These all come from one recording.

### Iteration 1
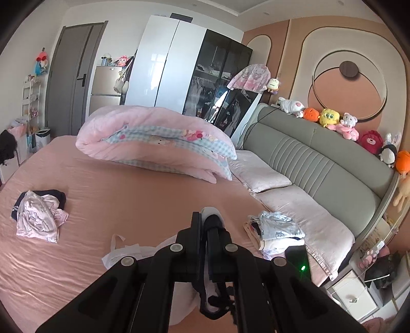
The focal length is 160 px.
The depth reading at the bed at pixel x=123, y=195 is 25 inches.
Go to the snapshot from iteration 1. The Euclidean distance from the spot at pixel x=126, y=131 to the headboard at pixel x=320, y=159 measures 50 inches.

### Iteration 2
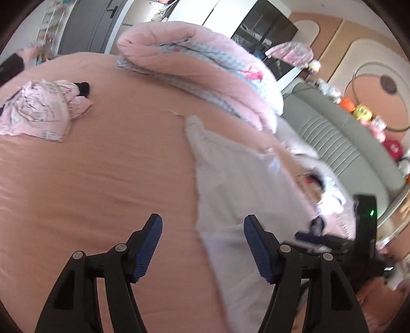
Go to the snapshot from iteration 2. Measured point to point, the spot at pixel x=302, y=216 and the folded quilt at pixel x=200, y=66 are 26 inches apart.
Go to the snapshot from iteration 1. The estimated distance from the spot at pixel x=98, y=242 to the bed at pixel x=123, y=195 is 11 inches.
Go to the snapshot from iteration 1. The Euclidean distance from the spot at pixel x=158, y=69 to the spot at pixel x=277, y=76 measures 56 inches.
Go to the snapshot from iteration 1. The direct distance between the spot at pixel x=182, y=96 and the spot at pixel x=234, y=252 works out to 82 inches.
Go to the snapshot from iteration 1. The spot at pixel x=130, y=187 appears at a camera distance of 27 inches.
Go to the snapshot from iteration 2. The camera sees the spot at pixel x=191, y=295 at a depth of 5 inches.
